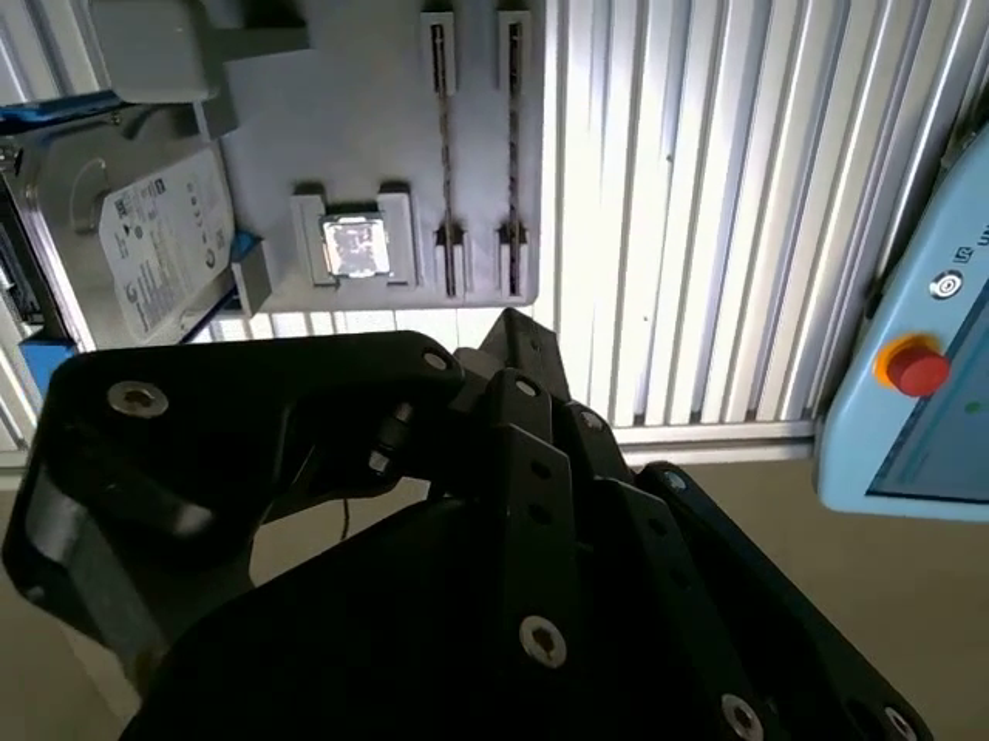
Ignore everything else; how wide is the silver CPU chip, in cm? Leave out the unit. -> 3
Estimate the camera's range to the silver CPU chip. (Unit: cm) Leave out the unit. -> 34
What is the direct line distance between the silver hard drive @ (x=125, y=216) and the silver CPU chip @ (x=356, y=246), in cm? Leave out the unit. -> 12
